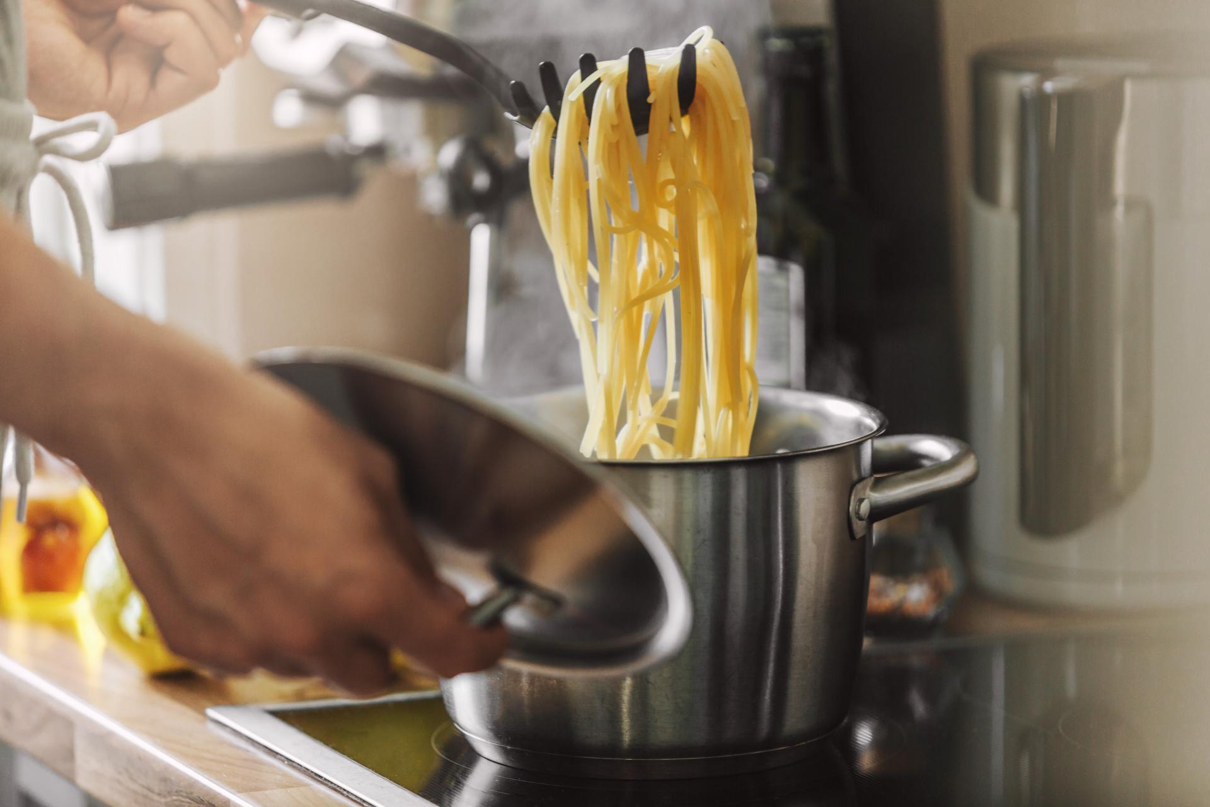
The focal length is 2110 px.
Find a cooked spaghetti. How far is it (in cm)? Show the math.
Pixel: (657, 256)
Endpoints: (650, 60), (675, 456)
Size in pixels = sqrt((675 - 650)**2 + (456 - 60)**2) = 397 px
Physical size ~ 19.3 cm
Depth = focal length * physical size / size in pixels = 2110 * 19.3 / 397 = 102.6 cm
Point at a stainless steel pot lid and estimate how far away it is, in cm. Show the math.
Pixel: (511, 516)
Endpoints: (289, 348), (674, 654)
Size in pixels = sqrt((674 - 289)**2 + (654 - 348)**2) = 492 px
Physical size ~ 18.9 cm
Depth = focal length * physical size / size in pixels = 2110 * 18.9 / 492 = 81.1 cm
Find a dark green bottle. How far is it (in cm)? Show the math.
Pixel: (813, 205)
Endpoints: (784, 27), (849, 393)
Size in pixels = sqrt((849 - 784)**2 + (393 - 27)**2) = 372 px
Physical size ~ 23.9 cm
Depth = focal length * physical size / size in pixels = 2110 * 23.9 / 372 = 135.6 cm
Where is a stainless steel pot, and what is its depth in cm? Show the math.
Pixel: (740, 596)
Endpoints: (544, 770), (928, 435)
Size in pixels = sqrt((928 - 544)**2 + (770 - 435)**2) = 510 px
Physical size ~ 23.3 cm
Depth = focal length * physical size / size in pixels = 2110 * 23.3 / 510 = 96.4 cm
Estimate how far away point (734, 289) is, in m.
1.026
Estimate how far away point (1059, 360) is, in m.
1.251
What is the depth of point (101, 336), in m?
0.804
